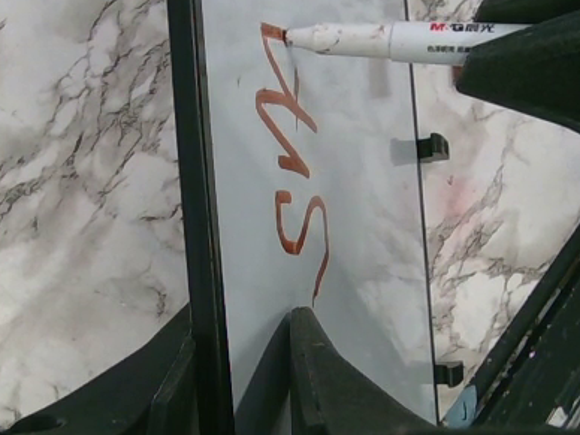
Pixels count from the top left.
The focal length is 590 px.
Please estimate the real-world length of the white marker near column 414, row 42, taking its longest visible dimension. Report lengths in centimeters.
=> approx. 5.2 centimeters
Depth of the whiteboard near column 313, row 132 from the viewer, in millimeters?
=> approx. 177 millimeters
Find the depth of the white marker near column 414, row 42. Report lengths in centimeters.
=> approx. 14.3 centimeters
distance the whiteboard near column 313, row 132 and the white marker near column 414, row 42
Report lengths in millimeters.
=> approx. 44 millimeters
